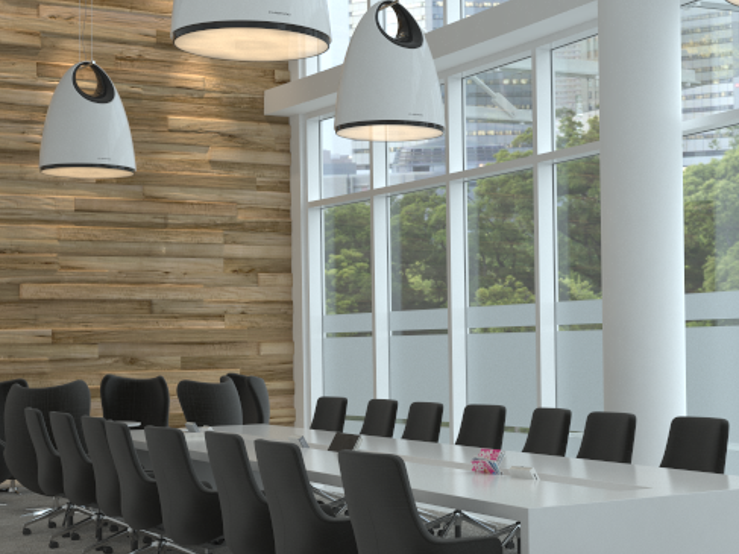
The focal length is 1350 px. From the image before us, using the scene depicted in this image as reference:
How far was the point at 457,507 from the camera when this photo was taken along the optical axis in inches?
229

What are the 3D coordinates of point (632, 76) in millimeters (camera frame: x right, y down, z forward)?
(2041, -1559, 10407)

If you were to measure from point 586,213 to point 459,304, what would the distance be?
2.26 m

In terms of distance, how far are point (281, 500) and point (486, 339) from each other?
25.5ft

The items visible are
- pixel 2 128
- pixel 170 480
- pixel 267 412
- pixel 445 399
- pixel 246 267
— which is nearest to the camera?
pixel 170 480

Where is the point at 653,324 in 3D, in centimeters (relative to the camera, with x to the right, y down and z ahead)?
(220, 36, 1028)

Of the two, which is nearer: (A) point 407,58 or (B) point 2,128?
(A) point 407,58

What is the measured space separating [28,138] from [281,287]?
3.42m

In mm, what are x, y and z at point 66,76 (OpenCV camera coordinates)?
(-2805, -1856, 13074)

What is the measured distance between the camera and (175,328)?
16.4 metres

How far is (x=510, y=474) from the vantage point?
6606 millimetres

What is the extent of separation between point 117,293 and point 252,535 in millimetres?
9630

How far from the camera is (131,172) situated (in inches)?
518

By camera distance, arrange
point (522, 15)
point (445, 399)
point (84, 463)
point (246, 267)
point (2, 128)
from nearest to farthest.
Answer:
point (84, 463)
point (522, 15)
point (445, 399)
point (2, 128)
point (246, 267)

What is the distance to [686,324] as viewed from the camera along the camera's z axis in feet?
36.2

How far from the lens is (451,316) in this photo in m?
14.1

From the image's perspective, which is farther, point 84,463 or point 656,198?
point 656,198

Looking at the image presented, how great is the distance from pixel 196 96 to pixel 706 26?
7.54 m

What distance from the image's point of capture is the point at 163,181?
1643cm

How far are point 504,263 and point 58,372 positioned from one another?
5.56 m

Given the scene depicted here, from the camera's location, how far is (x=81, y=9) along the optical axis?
53.0 ft

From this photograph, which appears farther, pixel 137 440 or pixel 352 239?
pixel 352 239

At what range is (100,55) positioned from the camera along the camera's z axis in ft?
53.3
